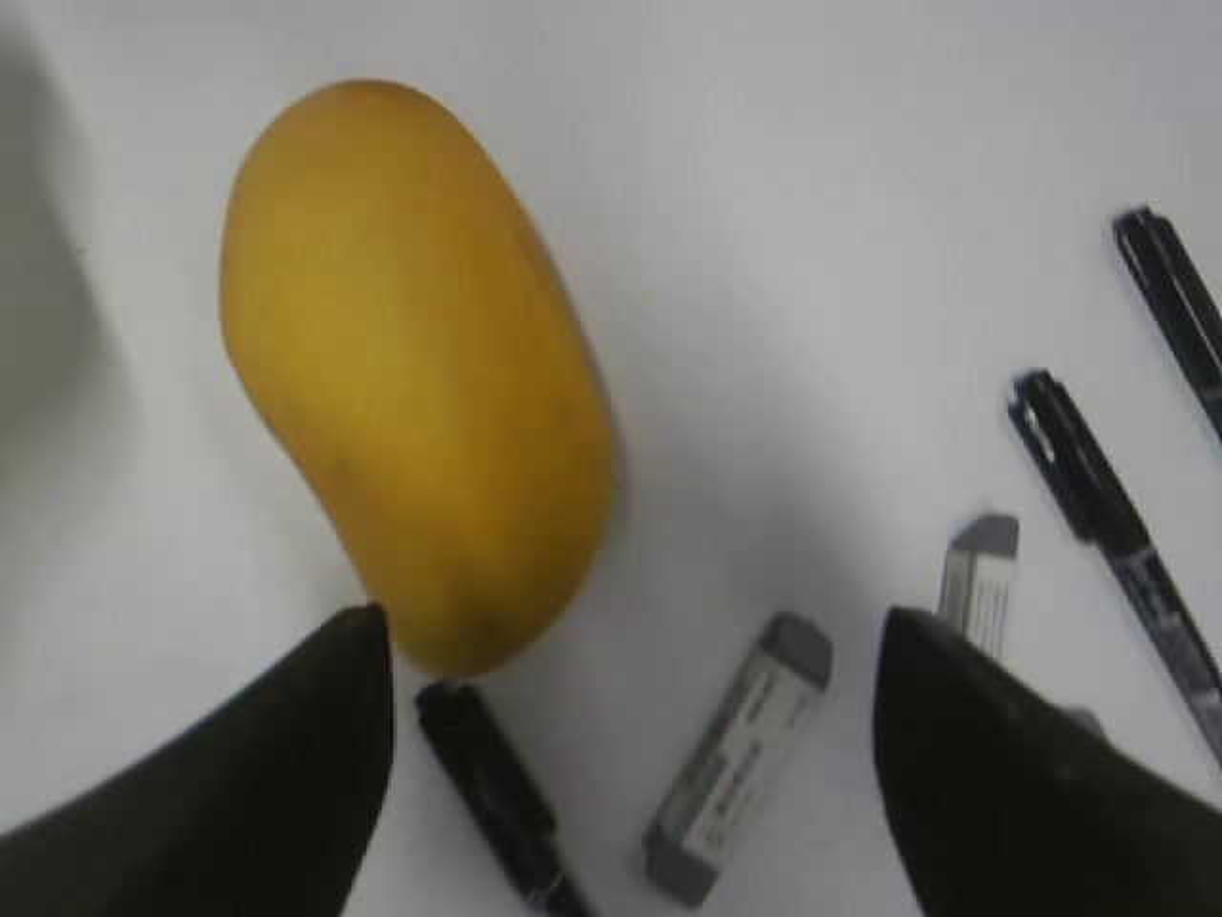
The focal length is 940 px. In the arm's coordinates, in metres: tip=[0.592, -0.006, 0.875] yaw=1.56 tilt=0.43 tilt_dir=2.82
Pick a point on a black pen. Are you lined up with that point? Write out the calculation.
Black pen: at (516, 820)
Going straight down, the gripper lands at: (573, 605)
Offset right in the picture ≈ -0.011 m
Offset up in the picture ≈ -0.050 m
Picture right, in the arm's axes = (cos(yaw), sin(yaw)) = (cos(1.56), sin(1.56)) = (0.011, 1.000)
Picture up, in the arm's axes = (-sin(yaw), cos(yaw)) = (-1.000, 0.011)
Move = offset right · picture right + offset up · picture up = -0.011 · (0.011, 1.000) + (-0.050) · (-1.000, 0.011) = (0.050, -0.012) m
Target = tip + move = (0.592, -0.006) + (0.050, -0.012) = (0.642, -0.018) m
Length of the move = √(0.050² + (-0.012)²) = 0.051 m
Lined up (within 0.02 m)? 0.051 ≥ 0.02, so no
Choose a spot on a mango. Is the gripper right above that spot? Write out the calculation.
Mango: at (405, 342)
Going straight down, the gripper lands at: (573, 605)
Offset right in the picture ≈ -0.034 m
Offset up in the picture ≈ 0.053 m
Picture right, in the arm's axes = (cos(yaw), sin(yaw)) = (cos(1.56), sin(1.56)) = (0.011, 1.000)
Picture up, in the arm's axes = (-sin(yaw), cos(yaw)) = (-1.000, 0.011)
Move = offset right · picture right + offset up · picture up = -0.034 · (0.011, 1.000) + 0.053 · (-1.000, 0.011) = (-0.053, -0.033) m
Target = tip + move = (0.592, -0.006) + (-0.053, -0.033) = (0.539, -0.039) m
Length of the move = √((-0.053)² + (-0.033)²) = 0.062 m
Lined up (within 0.02 m)? 0.062 ≥ 0.02, so no
